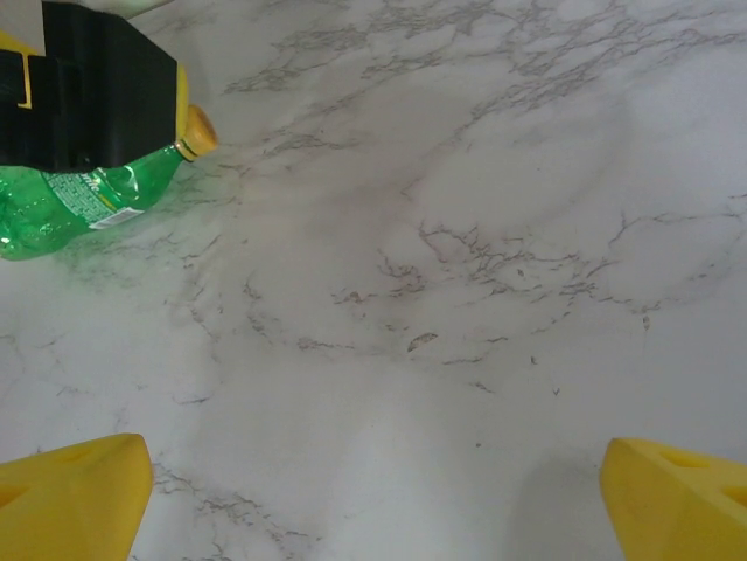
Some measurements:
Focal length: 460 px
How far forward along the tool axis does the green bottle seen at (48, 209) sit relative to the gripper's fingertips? 7.8 inches.
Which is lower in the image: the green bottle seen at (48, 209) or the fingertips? The fingertips.
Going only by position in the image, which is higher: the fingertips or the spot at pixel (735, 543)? The fingertips.
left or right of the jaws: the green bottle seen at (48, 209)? Left.
